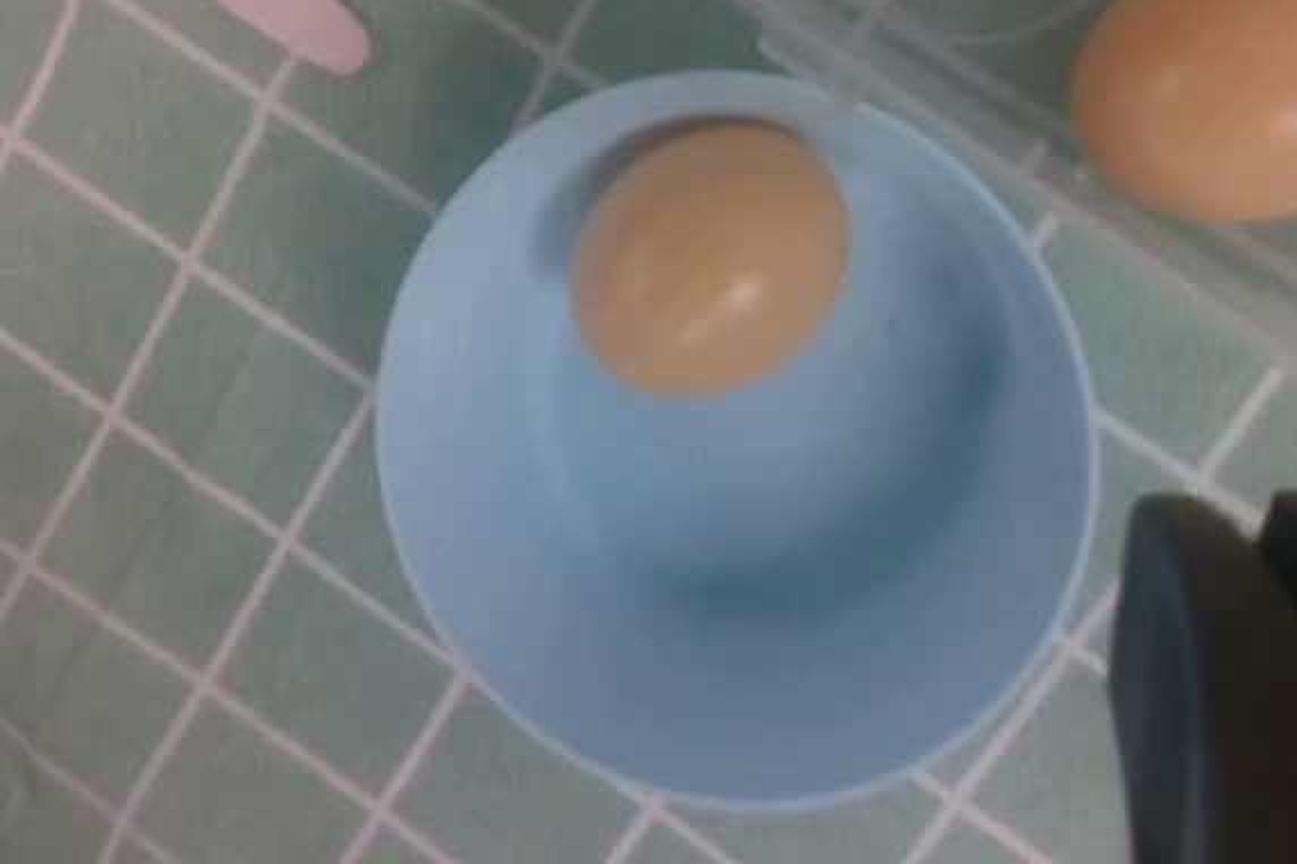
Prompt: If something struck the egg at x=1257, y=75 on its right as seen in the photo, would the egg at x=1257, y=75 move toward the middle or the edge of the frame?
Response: the middle

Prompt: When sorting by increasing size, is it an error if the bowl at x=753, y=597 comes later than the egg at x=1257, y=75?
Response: no

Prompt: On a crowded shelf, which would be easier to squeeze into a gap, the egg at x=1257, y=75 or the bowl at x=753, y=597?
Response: the egg

